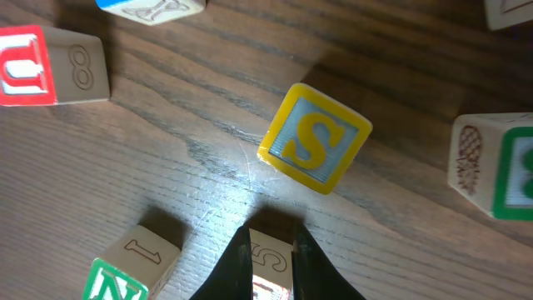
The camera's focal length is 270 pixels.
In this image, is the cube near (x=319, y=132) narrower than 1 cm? nope
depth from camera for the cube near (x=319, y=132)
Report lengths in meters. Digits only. 0.091
